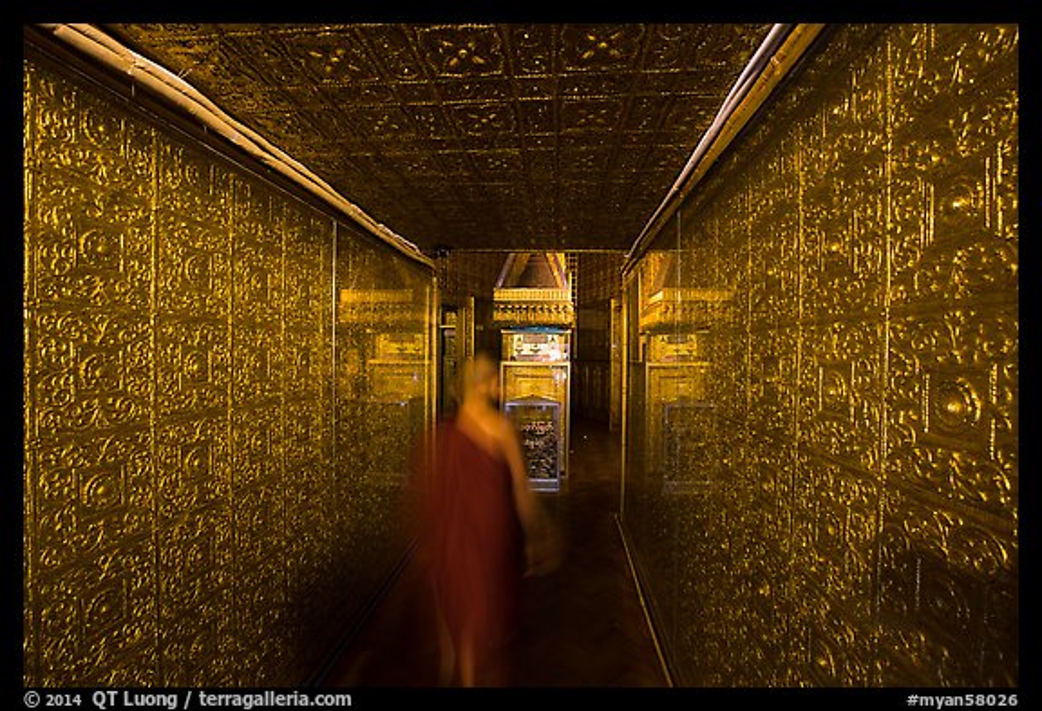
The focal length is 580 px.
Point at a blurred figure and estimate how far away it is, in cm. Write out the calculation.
Position in the image: (476, 532)
Endpoints: (480, 355), (480, 684)
Apparent size = 684 - 355 = 329 px
Actual size ≈ 151.1 cm
Depth = focal length * actual size / apparent size = 580 * 151.1 / 329 = 266.4 cm
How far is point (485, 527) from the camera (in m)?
2.641
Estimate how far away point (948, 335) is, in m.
1.041
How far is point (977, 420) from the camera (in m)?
1.000
